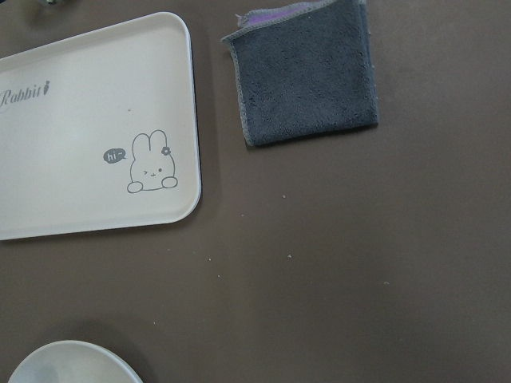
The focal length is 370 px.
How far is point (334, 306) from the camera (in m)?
0.325
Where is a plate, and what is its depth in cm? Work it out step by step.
Pixel: (100, 147)
Edge pixels: (87, 33), (102, 228)
Span in the image = √((102 - 87)² + (228 - 33)²) = 196 px
Physical span ≈ 22.7 cm
Distance from the camera = focal length × physical span / span in the image = 370 × 22.7 / 196 = 42.9 cm
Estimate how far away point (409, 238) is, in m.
0.312
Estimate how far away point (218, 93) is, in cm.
37.6
